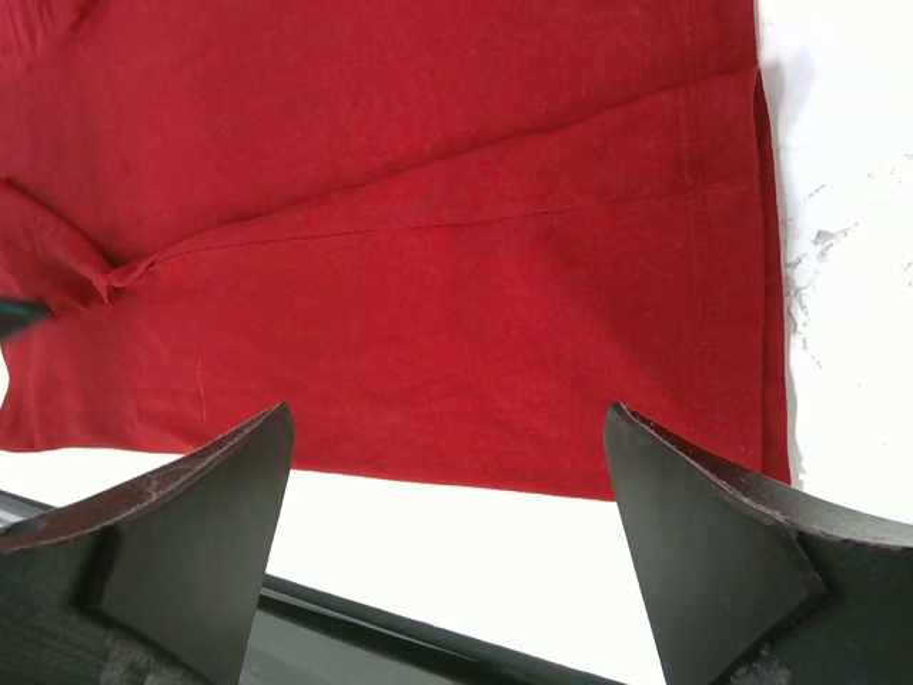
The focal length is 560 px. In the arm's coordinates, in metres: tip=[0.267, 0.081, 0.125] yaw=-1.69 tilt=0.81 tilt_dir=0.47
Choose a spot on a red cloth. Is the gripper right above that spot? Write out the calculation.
Red cloth: pixel (448, 227)
Going straight down, the gripper lands at: (576, 343)
Error right in the image: about -0.061 m
Error up in the image: about 0.049 m
Image right, in the arm's axes = (cos(yaw), sin(yaw)) = (cos(-1.69), sin(-1.69)) = (-0.119, -0.993)
Image up, in the arm's axes = (-sin(yaw), cos(yaw)) = (0.993, -0.119)
Move = error right * image right + error up * image up = -0.061 * (-0.119, -0.993) + 0.049 * (0.993, -0.119) = (0.056, 0.055) m
Target = tip + move = (0.267, 0.081) + (0.056, 0.055) = (0.323, 0.136) m
Length of the move = sqrt(0.056^2 + 0.055^2) = 0.078 m
Lined up (within 0.02 m)? 0.078 >= 0.02, so no
